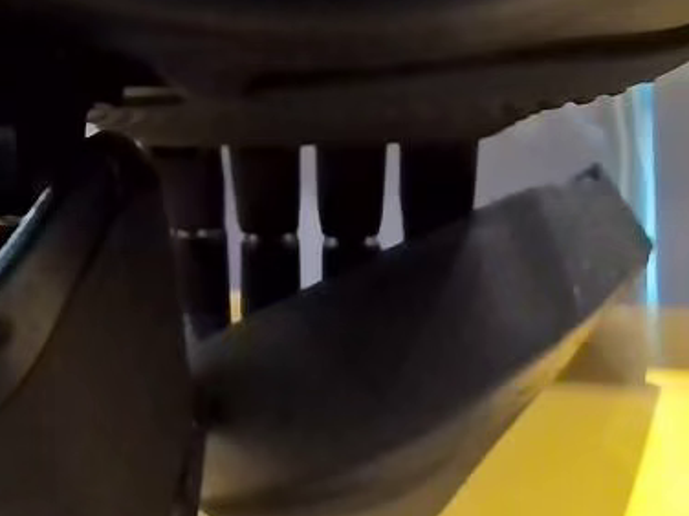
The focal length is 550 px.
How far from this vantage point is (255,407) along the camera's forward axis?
8.8 cm

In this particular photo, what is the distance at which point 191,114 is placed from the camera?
7.4 centimetres

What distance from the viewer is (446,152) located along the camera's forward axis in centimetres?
10.2

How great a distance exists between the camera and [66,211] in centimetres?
5.5

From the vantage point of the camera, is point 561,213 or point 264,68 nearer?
point 264,68

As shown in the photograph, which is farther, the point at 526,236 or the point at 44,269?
the point at 526,236

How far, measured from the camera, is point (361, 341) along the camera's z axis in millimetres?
90

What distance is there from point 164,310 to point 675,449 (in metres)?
0.14

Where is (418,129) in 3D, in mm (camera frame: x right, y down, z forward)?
(11, -19, 82)

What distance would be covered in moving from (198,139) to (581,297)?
72mm

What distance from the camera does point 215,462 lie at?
8.8cm

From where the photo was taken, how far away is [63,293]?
0.177 feet

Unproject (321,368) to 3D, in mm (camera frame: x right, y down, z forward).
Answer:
(-4, 18, 91)

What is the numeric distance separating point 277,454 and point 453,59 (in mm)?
64

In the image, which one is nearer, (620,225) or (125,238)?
(125,238)

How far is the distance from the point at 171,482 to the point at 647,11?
82 millimetres

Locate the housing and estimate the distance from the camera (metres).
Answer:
(435, 337), 0.091 metres

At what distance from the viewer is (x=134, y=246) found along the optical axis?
0.06 metres
